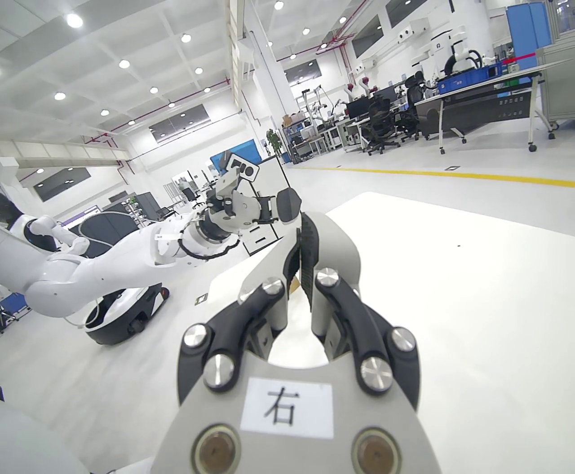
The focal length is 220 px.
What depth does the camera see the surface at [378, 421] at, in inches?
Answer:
2.1in
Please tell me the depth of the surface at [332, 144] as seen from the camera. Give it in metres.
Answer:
6.397m
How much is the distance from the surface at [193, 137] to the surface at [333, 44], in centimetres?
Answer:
530.8cm
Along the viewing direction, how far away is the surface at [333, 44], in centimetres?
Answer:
657.3cm
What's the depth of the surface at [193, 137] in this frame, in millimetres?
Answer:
6551mm
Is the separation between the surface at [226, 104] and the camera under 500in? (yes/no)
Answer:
yes
